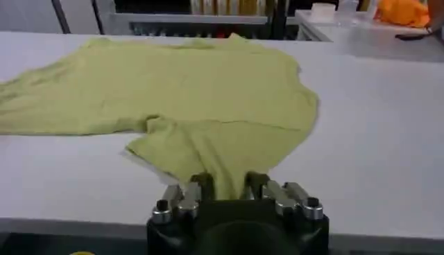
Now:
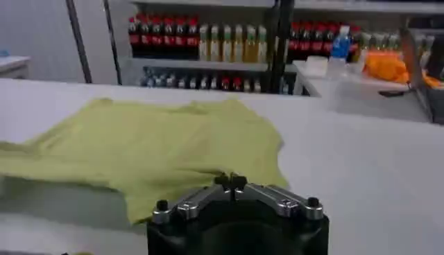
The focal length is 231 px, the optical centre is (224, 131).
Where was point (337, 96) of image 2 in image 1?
[350, 41]
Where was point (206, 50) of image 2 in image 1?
[199, 1]
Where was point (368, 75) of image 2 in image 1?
[380, 20]
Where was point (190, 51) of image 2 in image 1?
[181, 3]
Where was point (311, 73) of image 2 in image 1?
[318, 20]
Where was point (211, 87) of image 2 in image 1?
hidden
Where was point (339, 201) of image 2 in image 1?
[370, 144]
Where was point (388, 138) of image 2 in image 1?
[414, 79]
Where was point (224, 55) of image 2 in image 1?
[219, 7]
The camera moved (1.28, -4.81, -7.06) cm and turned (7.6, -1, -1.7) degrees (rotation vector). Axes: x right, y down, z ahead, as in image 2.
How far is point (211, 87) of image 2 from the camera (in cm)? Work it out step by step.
Match in image 1: hidden, so can't triangulate
Depth ≈ 148.3 cm
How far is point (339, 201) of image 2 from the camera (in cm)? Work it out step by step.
Match in image 1: (370, 144)
Lens distortion: small
Corrected for the turn = (370, 144) rotated by (-7.6, 1, 1.7) degrees = (377, 180)
Parallax in x = 377 - 339 = 38 px
Pixels from centre = 377 - 224 = 153 px
Depth = (focal length × move right - pixels from centre × move ahead) / parallax = (231 × 1.28 - 153 × (-7.06)) / 38 = (295.68 - (-1080.18)) / 38 = 1375.86 / 38 = 36.2 cm
